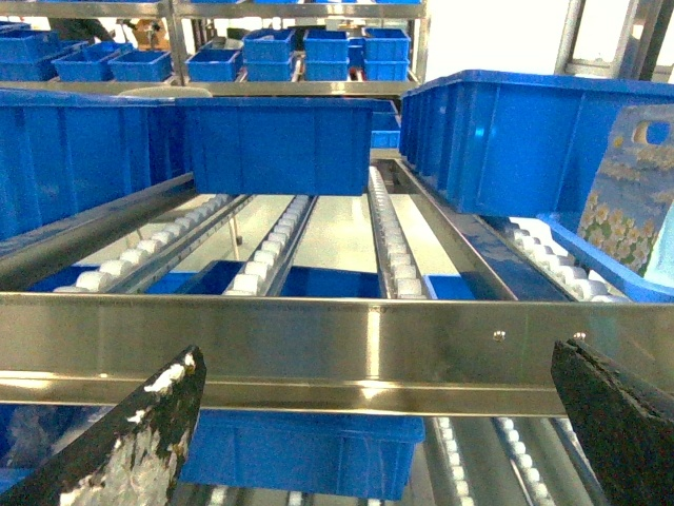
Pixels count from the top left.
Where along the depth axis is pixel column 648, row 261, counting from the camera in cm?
35.7 centimetres
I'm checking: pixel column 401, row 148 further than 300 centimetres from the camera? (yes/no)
no
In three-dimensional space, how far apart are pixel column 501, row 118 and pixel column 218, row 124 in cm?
47.3 centimetres
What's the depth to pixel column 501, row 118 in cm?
50.2 centimetres
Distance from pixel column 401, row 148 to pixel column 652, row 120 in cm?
74.1 centimetres
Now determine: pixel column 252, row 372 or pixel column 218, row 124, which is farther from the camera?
pixel column 218, row 124
